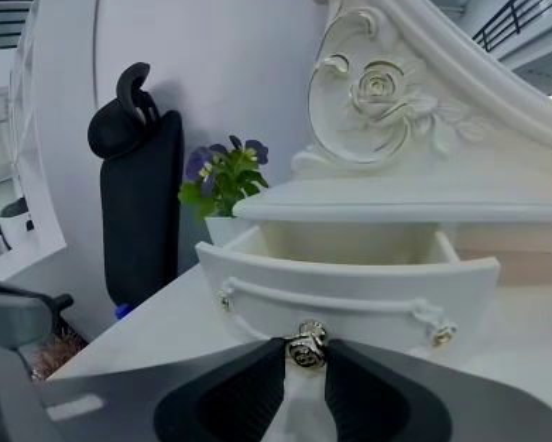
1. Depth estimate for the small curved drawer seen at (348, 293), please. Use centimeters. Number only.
9.7
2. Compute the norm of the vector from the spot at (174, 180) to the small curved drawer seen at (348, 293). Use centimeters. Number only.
32.9
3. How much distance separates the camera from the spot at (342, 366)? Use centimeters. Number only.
7.6
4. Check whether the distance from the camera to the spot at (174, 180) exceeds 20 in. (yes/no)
No.
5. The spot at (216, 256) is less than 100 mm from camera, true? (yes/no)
No.
